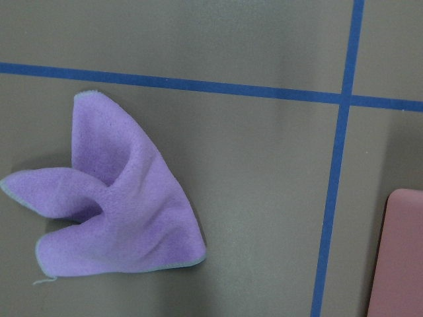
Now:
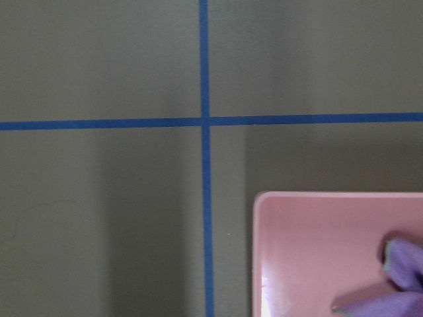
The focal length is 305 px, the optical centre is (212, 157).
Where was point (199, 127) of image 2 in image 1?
[336, 106]
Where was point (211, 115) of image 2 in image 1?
[353, 92]
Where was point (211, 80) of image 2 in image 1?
[361, 49]
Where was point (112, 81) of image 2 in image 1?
[237, 34]
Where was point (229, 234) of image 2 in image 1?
[351, 233]
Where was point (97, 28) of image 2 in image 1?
out of view
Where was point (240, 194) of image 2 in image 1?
[372, 189]
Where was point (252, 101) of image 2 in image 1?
[406, 81]
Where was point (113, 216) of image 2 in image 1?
[220, 197]
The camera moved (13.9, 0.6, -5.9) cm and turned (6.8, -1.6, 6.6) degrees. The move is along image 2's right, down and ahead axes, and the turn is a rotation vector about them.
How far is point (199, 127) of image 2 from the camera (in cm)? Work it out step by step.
Match in image 1: (336, 106)
Lens distortion: small
Corrected for the turn = (336, 106) rotated by (-6.8, 1.6, -6.6) degrees = (339, 128)
Shift in x = 339 − 199 = 140 px
Pixels from centre = 339 − 212 = 127 px
Depth = (focal length × move right − pixels from centre × move ahead) / shift = (305 × 13.9 − 127 × (-5.9)) / 140 = (4239.5 − (-749.3)) / 140 = 4988.8 / 140 = 35.6 cm
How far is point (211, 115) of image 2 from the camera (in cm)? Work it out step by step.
Match in image 1: (353, 92)
Lens distortion: small
Corrected for the turn = (353, 92) rotated by (-6.8, 1.6, -6.6) degrees = (354, 112)
Shift in x = 354 − 211 = 143 px
Pixels from centre = 354 − 212 = 142 px
Depth = (focal length × move right − pixels from centre × move ahead) / shift = (305 × 13.9 − 142 × (-5.9)) / 143 = (4239.5 − (-837.8)) / 143 = 5077.3 / 143 = 35.5 cm
